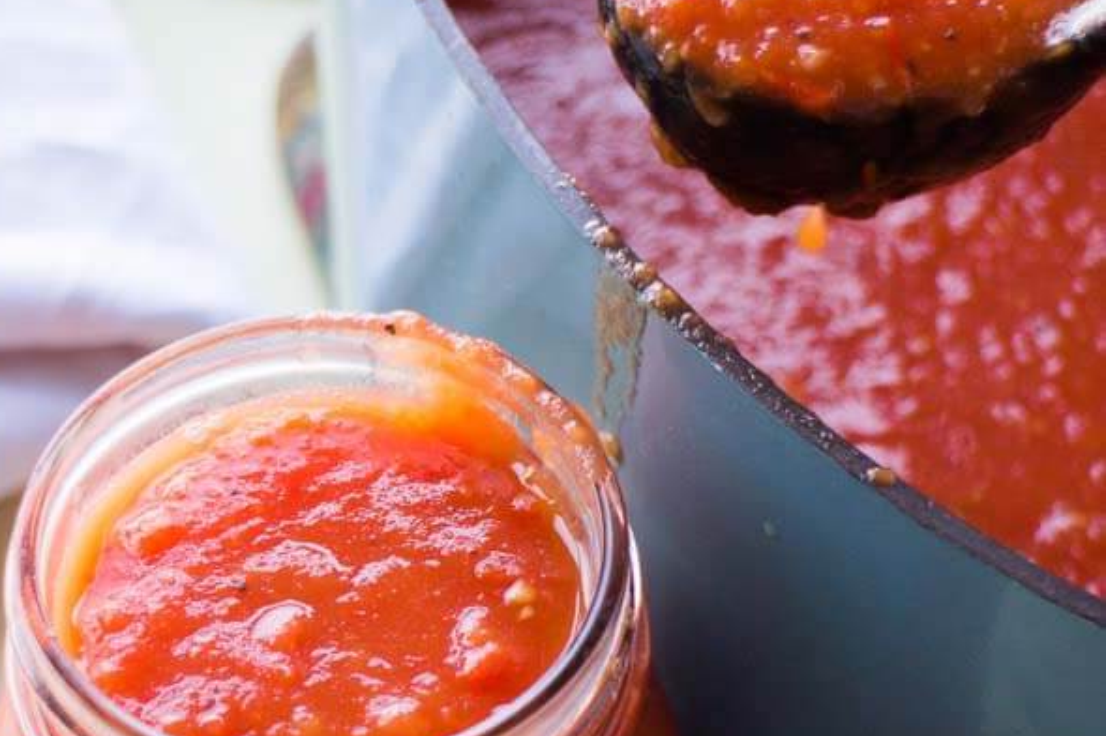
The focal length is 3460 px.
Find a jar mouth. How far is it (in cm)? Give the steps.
Pixel: (240, 381)
Edge pixels: (10, 611), (617, 493)
Apparent span = √((617 − 10)² + (611 − 493)²) = 618 px
Physical span ≈ 7.1 cm
Depth = focal length × physical span ÷ apparent span = 3460 × 7.1 ÷ 618 = 39.8 cm
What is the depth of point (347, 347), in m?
0.417
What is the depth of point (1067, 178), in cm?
50.5
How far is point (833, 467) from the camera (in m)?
0.370
